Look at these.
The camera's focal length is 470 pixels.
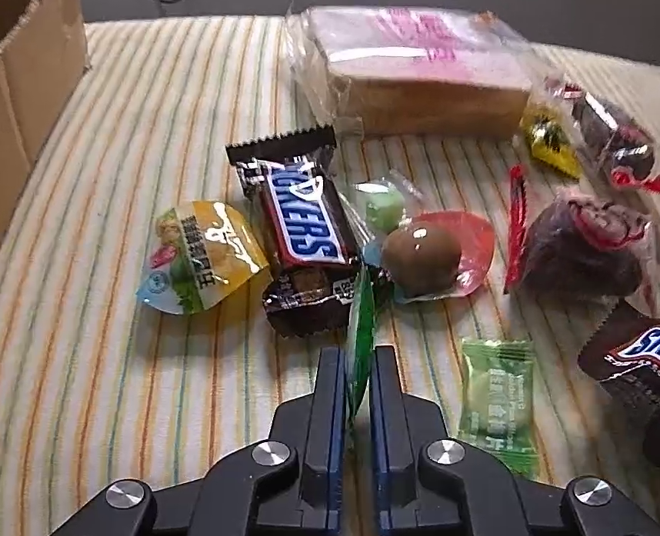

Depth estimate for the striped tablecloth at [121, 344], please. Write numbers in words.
Fourteen centimetres.
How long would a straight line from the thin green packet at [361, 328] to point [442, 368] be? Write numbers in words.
Four centimetres.
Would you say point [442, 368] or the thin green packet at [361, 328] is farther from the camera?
Point [442, 368].
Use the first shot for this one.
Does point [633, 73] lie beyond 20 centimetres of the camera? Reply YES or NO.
YES.
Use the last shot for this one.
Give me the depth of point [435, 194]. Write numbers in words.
Nineteen centimetres.
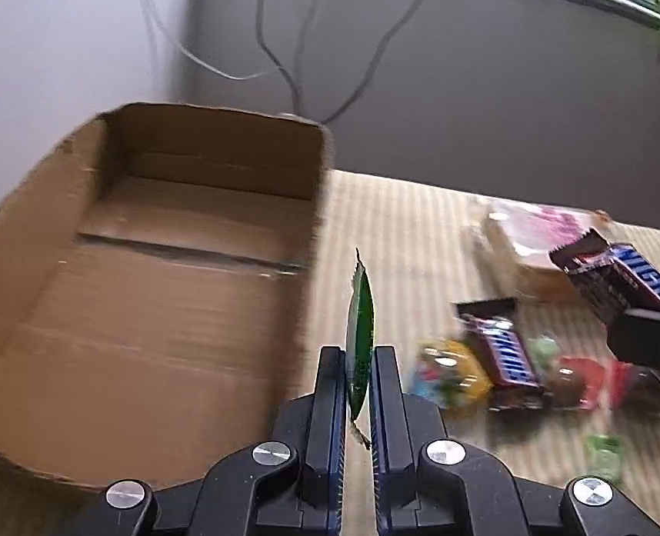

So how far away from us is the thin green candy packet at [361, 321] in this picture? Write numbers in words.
Twelve centimetres.
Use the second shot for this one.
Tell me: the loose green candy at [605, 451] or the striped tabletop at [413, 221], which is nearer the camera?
The loose green candy.
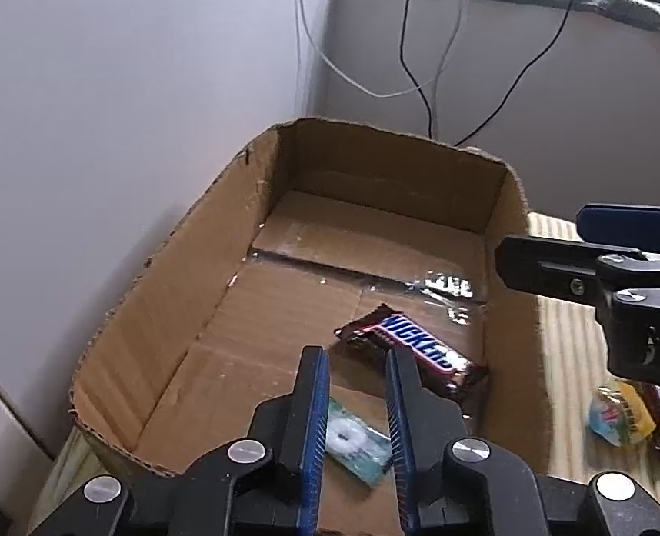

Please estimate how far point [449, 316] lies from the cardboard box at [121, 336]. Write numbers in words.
Eighteen centimetres.
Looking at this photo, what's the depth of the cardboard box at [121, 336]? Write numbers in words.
Eighteen centimetres.
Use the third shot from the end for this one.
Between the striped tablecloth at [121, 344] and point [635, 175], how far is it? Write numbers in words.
Twenty-two centimetres.
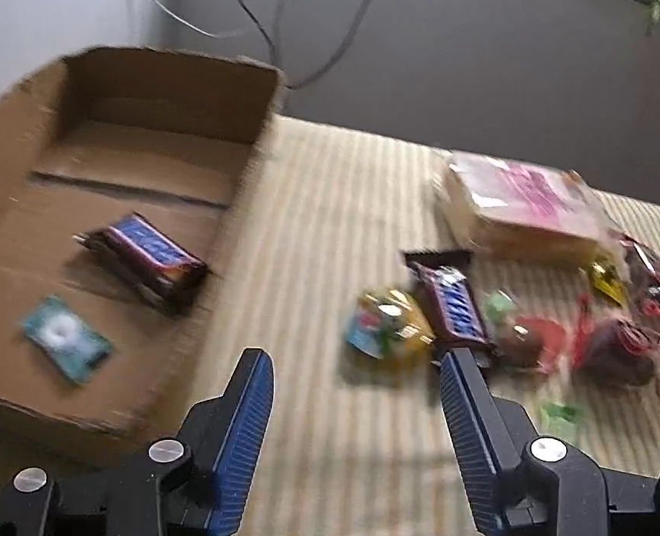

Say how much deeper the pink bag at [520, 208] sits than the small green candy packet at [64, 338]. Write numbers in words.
Nine centimetres.
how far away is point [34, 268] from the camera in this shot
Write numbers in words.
Twenty-two centimetres.
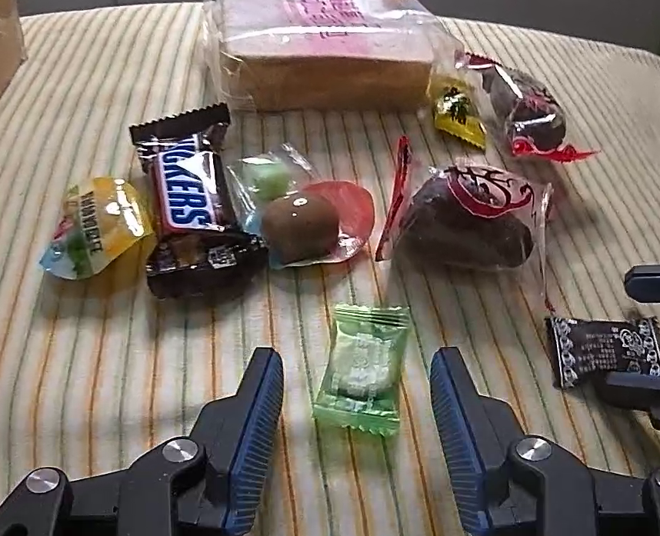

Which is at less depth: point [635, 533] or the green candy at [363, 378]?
Point [635, 533].
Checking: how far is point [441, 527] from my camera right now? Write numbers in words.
Twelve centimetres.
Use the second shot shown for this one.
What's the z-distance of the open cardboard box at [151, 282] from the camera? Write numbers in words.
Twenty-seven centimetres.
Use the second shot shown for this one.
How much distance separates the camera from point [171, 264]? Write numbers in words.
Twenty-eight centimetres.
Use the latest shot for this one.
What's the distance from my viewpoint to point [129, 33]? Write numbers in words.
Twenty-four centimetres.
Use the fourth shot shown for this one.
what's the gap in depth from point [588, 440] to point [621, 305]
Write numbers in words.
Eight centimetres.
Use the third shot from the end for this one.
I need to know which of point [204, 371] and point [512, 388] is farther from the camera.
Point [204, 371].
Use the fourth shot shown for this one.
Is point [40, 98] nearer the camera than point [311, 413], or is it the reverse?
Point [311, 413].
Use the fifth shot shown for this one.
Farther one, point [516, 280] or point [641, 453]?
Point [516, 280].
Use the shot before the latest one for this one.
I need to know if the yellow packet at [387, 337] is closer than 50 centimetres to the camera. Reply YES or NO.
YES.
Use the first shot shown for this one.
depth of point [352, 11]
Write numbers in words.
Twenty-two centimetres.
